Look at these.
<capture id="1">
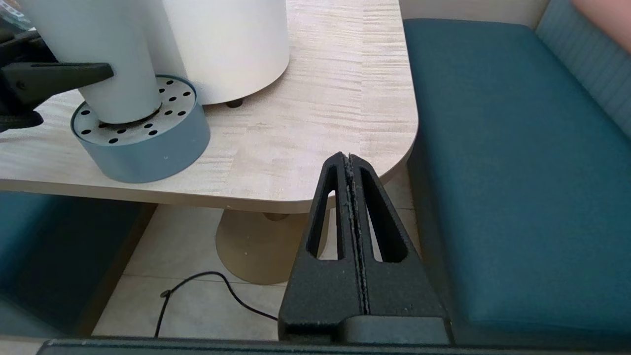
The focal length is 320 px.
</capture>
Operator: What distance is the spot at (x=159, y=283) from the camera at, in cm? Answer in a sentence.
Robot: The spot at (x=159, y=283) has a depth from the camera of 95.8 cm.
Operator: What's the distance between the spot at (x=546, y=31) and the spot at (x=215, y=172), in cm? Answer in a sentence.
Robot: Measured in 3D, the distance from the spot at (x=546, y=31) to the spot at (x=215, y=172) is 140.1 cm.
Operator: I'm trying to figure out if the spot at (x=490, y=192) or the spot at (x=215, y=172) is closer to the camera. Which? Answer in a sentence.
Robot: Depth-wise, of the spot at (x=490, y=192) and the spot at (x=215, y=172), the nearer is the spot at (x=215, y=172).
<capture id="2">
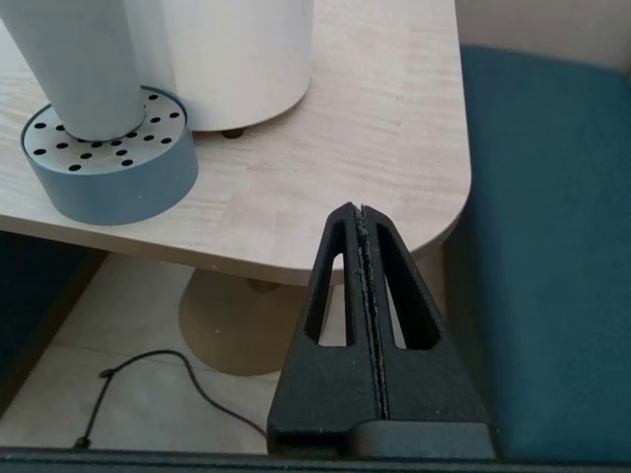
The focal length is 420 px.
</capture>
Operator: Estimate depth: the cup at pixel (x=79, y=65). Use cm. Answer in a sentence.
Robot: The camera is separated from the cup at pixel (x=79, y=65) by 26.5 cm.
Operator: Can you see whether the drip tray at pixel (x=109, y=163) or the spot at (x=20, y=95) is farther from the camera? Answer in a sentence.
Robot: Of the drip tray at pixel (x=109, y=163) and the spot at (x=20, y=95), the camera is farther from the spot at (x=20, y=95).
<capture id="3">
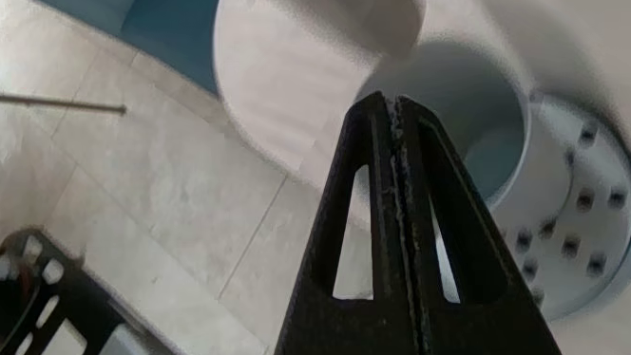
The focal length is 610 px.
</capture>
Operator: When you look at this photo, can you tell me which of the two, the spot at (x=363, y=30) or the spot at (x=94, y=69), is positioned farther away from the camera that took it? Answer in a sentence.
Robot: For the spot at (x=363, y=30) versus the spot at (x=94, y=69), the deeper object is the spot at (x=94, y=69).
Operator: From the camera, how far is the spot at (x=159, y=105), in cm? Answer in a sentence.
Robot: As far as I can tell, the spot at (x=159, y=105) is 180.3 cm from the camera.
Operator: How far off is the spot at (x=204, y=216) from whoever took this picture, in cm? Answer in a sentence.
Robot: The spot at (x=204, y=216) is at a depth of 158.9 cm.
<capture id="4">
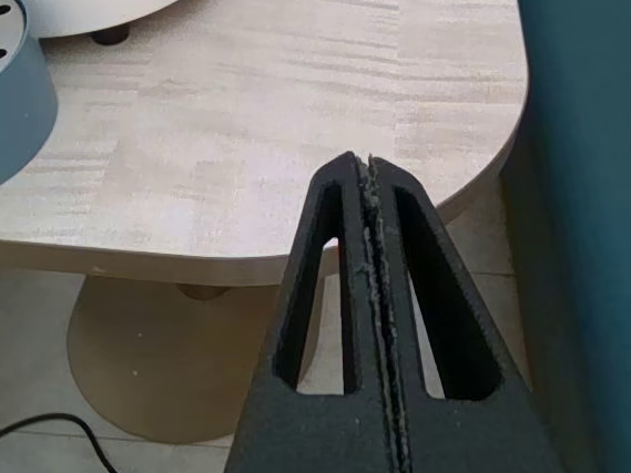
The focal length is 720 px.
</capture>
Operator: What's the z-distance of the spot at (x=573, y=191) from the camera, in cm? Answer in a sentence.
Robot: The photo places the spot at (x=573, y=191) at a depth of 72.7 cm.
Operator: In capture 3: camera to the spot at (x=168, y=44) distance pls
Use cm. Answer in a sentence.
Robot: The spot at (x=168, y=44) sits 106.4 cm from the camera.
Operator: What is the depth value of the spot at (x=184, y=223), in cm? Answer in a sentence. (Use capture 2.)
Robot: The spot at (x=184, y=223) appears at a camera distance of 31.9 cm.
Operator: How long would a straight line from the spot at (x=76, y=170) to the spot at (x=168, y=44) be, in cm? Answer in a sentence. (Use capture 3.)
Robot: In the real scene, the spot at (x=76, y=170) and the spot at (x=168, y=44) are separated by 106.1 cm, point to point.
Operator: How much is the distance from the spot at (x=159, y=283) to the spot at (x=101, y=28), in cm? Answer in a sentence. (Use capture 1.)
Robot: The straight-line distance between the spot at (x=159, y=283) and the spot at (x=101, y=28) is 89.7 cm.
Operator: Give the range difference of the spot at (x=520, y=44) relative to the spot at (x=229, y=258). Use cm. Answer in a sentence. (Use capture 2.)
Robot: The spot at (x=520, y=44) is farther from the camera than the spot at (x=229, y=258) by 96.5 cm.
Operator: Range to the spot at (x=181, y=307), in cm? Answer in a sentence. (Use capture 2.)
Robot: From the lens, the spot at (x=181, y=307) is about 105.8 cm away.
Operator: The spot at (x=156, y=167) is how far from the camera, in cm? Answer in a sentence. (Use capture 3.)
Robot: The depth of the spot at (x=156, y=167) is 174.5 cm.
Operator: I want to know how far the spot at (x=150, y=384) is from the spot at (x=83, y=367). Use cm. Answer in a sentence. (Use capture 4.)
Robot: The actual distance between the spot at (x=150, y=384) and the spot at (x=83, y=367) is close to 10.2 cm.
